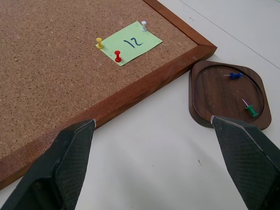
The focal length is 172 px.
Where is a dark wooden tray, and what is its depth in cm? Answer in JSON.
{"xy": [214, 92], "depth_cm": 19.8}
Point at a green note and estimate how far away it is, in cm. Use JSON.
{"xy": [129, 43], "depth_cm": 22.4}
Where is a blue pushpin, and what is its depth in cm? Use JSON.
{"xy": [236, 76], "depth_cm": 20.9}
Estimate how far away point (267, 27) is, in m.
0.28
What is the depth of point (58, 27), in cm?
22.9
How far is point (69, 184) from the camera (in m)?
0.07
